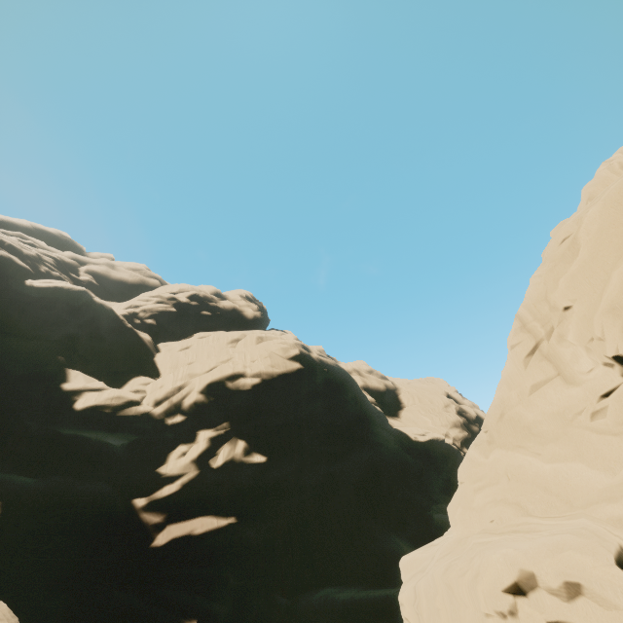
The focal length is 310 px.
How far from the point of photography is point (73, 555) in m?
22.6

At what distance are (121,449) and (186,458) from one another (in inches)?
319

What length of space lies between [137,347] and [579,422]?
51280 mm

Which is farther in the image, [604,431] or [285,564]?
[285,564]

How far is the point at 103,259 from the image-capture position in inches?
2945

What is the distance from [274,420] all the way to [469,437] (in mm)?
52166

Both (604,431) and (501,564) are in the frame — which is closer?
(501,564)

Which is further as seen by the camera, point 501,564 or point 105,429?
point 105,429

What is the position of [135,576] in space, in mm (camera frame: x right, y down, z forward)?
(-13987, 21116, 24797)

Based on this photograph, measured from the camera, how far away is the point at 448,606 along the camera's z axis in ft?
40.5

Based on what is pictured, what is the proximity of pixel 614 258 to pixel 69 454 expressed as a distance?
4450 cm

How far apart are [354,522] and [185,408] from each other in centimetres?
2446

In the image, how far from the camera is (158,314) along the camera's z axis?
55.8m

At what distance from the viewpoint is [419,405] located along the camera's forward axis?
7781 centimetres

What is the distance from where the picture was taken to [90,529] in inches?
981

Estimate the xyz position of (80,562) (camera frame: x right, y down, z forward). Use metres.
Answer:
(-16.86, 18.28, 22.72)

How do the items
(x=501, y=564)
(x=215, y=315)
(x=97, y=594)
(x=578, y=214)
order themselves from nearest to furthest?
(x=501, y=564)
(x=578, y=214)
(x=97, y=594)
(x=215, y=315)

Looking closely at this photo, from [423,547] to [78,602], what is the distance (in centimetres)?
2349

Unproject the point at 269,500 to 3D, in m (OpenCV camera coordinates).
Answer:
(-4.48, 20.02, 32.94)

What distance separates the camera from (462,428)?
70.9m

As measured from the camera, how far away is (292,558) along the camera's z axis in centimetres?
3123

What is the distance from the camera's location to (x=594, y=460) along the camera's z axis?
12359mm

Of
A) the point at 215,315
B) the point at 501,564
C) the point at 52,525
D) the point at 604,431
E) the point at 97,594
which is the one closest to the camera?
the point at 501,564
